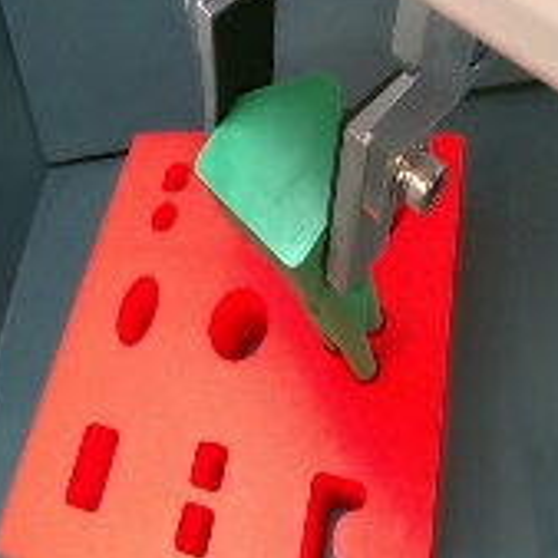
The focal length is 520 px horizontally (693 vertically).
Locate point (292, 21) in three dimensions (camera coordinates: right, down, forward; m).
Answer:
(0.010, -0.145, 0.392)

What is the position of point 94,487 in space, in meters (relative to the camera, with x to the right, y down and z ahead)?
(-0.110, 0.093, 0.301)

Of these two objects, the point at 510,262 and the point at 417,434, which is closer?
the point at 417,434

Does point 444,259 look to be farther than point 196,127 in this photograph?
No

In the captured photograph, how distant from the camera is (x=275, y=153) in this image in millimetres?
138

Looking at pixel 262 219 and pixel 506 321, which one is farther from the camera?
pixel 506 321

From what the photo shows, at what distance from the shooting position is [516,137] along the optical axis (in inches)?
14.08

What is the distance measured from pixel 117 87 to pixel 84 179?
0.226 feet

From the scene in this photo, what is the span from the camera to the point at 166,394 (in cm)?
28.9

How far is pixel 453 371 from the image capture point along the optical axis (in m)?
0.305

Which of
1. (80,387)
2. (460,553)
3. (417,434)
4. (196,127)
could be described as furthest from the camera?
(196,127)

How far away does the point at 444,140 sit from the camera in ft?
1.020

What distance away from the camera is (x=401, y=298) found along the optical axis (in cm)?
27.5

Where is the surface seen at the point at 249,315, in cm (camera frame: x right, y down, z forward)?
(-1.9, 1.7, 32.0)

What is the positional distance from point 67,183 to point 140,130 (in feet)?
0.262

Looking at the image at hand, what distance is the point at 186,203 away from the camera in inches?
13.52

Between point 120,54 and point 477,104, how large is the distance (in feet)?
0.929

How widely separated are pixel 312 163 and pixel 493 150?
266mm

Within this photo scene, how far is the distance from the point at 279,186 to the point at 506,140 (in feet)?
0.905

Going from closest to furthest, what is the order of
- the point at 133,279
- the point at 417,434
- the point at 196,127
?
the point at 417,434
the point at 133,279
the point at 196,127

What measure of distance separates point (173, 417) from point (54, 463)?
0.075m

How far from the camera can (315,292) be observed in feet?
0.487

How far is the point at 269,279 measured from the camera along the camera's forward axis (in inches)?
11.88
